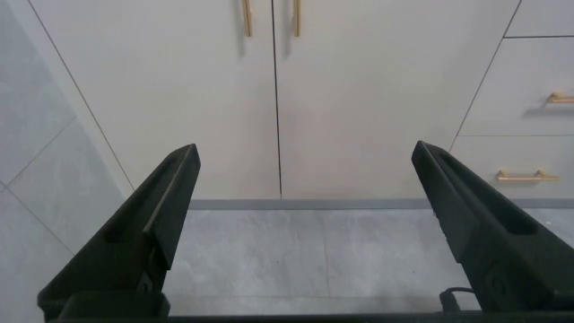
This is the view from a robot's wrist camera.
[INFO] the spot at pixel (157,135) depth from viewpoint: 63.8 centimetres
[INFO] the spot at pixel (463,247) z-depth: 9.4 centimetres
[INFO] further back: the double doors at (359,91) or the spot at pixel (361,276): The spot at pixel (361,276)
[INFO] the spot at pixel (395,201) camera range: 88.8 centimetres
